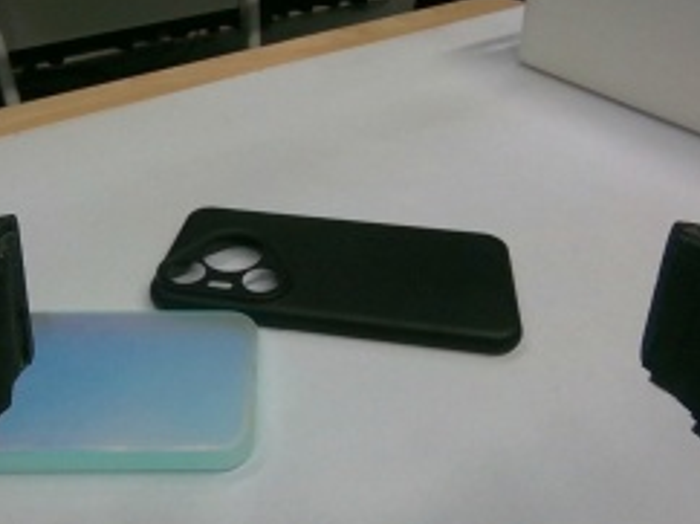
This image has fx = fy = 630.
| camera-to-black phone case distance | 28.4 cm |
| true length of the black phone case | 15.9 cm |
